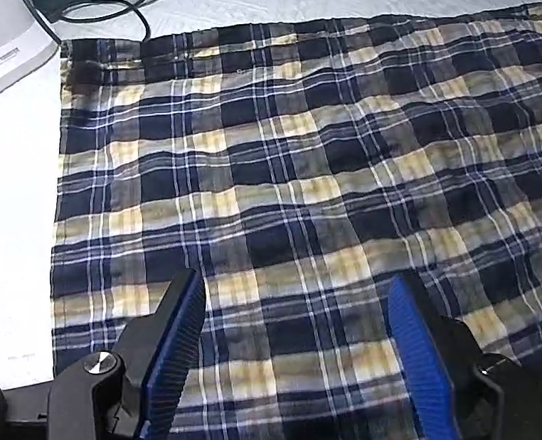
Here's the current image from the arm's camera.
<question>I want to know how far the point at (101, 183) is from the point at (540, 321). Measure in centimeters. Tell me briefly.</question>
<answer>The Euclidean distance from the point at (101, 183) to the point at (540, 321) measures 21.9 cm.</answer>
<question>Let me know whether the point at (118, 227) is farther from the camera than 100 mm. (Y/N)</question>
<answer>Y</answer>
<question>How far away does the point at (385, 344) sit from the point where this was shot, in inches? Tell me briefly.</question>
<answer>The estimated depth of the point at (385, 344) from the camera is 6.3 in.</answer>
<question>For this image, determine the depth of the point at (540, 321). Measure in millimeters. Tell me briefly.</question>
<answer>The point at (540, 321) has a depth from the camera of 155 mm.</answer>
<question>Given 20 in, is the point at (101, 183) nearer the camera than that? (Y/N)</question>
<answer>Y</answer>
